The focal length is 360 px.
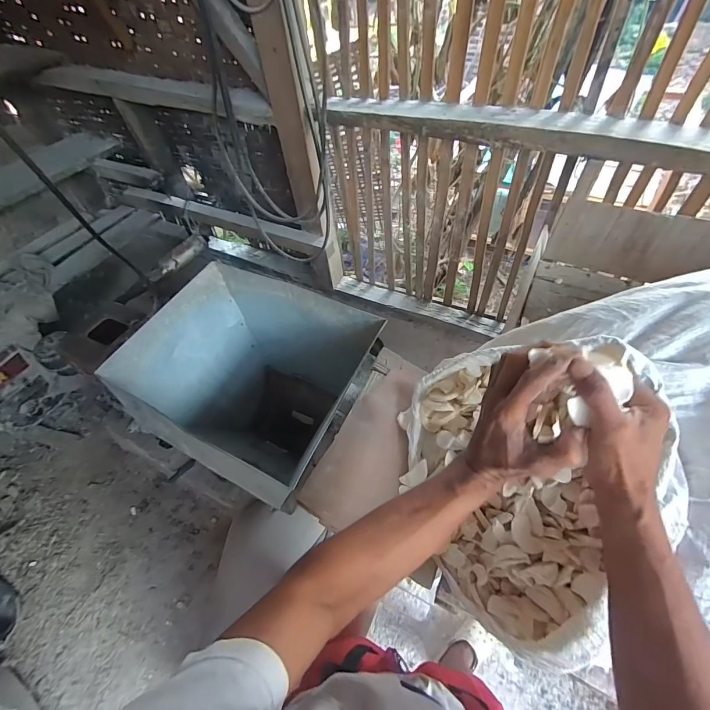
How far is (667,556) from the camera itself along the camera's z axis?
287mm

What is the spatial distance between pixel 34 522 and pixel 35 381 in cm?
61.0

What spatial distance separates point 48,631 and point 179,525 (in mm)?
524

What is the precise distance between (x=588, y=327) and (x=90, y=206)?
234.5cm

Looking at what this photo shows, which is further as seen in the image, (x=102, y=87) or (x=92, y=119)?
(x=92, y=119)

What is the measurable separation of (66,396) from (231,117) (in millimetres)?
1608

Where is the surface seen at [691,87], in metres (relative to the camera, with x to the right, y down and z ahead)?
(0.613, -0.487, 0.664)

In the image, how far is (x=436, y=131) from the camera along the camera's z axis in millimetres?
832

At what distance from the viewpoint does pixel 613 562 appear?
313 mm

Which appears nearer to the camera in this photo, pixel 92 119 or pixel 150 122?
pixel 150 122

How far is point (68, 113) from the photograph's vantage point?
1.574m

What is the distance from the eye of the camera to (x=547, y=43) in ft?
2.295

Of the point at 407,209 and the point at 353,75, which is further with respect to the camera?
the point at 407,209

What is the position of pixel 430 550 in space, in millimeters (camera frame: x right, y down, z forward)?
(78, 202, 377)

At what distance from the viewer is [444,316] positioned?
1297 millimetres

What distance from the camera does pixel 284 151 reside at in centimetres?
103.1

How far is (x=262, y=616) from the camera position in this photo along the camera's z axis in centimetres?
30.9

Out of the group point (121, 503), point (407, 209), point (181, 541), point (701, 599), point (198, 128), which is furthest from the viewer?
point (121, 503)

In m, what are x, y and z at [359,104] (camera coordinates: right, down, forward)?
(0.012, -0.622, 0.906)

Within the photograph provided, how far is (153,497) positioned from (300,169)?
1.424 meters

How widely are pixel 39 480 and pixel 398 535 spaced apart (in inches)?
81.32

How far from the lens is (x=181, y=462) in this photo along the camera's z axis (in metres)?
1.437

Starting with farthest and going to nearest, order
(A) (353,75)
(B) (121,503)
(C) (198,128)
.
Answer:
(B) (121,503) → (C) (198,128) → (A) (353,75)
